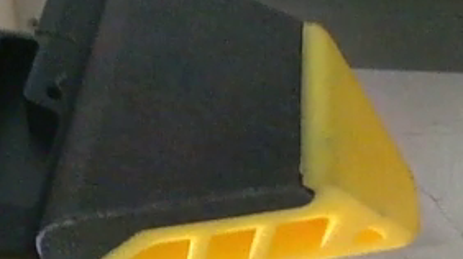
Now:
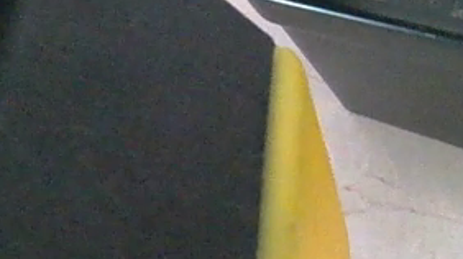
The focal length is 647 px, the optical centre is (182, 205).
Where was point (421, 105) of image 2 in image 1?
[349, 45]
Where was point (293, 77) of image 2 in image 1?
moved
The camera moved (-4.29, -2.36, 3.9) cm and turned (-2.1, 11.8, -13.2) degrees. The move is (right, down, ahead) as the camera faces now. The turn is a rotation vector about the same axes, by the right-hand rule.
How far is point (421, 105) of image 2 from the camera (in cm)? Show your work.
Same point in image 1: (349, 45)
Lens distortion: small
Without the rotation = (349, 45) rotated by (2.1, -11.8, 13.2) degrees = (248, 52)
Parallax in x = 248 - 421 = -173 px
Pixels from centre = 248 - 182 = 66 px
Depth = (focal length × move right - pixels from centre × move ahead) / parallax = (647 × (-4.29) - 66 × 3.9) / (-173) = (-2775.63 - 257.4) / (-173) = -3033.03 / (-173) = 17.5 cm
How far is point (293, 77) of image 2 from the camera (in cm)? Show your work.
Same point in image 1: it moved, so can't triangulate
Estimated depth ≈ 8.0 cm
